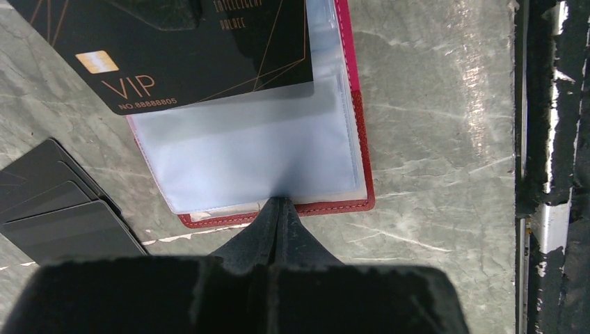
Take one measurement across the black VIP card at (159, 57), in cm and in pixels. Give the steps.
Physical span ≈ 8.3 cm
Edge pixels: (62, 57), (310, 57)
Span in the image = 310 - 62 = 248 px
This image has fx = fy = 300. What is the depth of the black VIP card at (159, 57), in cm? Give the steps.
Depth = focal length * physical span / span in the image = 300 * 8.3 / 248 = 10.0 cm
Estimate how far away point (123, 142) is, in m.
0.150
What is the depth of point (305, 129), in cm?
12.3
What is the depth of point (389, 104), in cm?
12.2
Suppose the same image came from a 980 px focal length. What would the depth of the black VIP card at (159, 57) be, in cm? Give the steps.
Depth = focal length * physical span / span in the image = 980 * 8.3 / 248 = 32.8 cm
